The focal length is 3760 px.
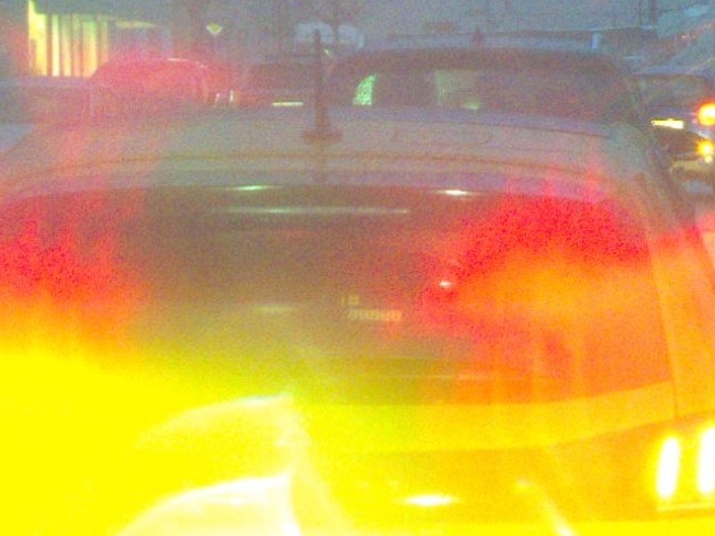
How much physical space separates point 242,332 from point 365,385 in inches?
12.4

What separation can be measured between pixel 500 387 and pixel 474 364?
0.06m

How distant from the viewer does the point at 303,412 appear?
17.8 ft

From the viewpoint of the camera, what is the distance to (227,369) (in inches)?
216

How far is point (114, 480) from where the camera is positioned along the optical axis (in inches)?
213

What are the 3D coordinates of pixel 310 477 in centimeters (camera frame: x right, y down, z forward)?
(-7, 30, 537)

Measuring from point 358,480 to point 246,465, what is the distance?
0.16 m

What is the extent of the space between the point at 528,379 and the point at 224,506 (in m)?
0.48

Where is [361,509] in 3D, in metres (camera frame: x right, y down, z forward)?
(0.01, 0.34, 5.37)

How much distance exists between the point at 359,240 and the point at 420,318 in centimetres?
33

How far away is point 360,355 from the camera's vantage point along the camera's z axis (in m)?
5.58

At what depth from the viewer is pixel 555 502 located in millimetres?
5399

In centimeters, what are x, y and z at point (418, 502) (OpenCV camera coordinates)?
(9, 33, 536)

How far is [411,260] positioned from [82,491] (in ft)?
2.27

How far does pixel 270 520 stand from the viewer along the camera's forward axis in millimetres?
5355

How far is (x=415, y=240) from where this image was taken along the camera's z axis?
5787 mm

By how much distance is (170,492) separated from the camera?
5425 mm

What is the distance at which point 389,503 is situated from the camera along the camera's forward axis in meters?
5.38

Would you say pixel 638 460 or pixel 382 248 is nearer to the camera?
pixel 638 460

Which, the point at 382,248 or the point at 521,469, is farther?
the point at 382,248
